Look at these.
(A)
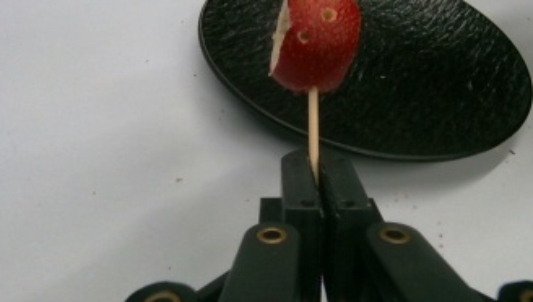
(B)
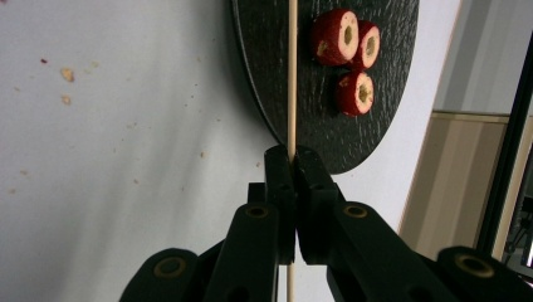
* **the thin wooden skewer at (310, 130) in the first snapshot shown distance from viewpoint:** 10.6 cm
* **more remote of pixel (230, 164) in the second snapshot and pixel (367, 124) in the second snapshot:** Pixel (367, 124) in the second snapshot
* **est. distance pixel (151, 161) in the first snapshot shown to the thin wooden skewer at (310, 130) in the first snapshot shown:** 9.6 cm
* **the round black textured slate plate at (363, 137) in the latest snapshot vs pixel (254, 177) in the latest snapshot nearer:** Pixel (254, 177) in the latest snapshot
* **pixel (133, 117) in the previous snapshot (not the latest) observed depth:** 18.9 cm
